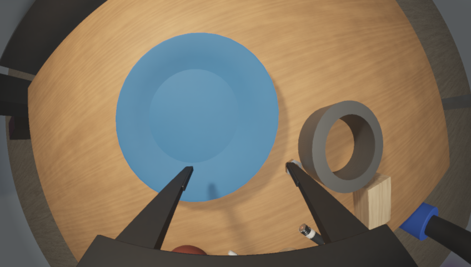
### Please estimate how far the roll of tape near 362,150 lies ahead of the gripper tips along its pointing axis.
2.0 centimetres.

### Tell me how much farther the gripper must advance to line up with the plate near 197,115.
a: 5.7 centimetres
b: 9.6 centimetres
a

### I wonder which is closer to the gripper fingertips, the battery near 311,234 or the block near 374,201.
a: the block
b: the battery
b

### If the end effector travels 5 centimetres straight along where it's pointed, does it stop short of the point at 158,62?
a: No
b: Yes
b

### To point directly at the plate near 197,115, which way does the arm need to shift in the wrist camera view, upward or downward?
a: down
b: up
b

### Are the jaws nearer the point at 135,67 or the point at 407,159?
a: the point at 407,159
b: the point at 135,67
b

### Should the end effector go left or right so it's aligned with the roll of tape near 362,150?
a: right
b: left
a

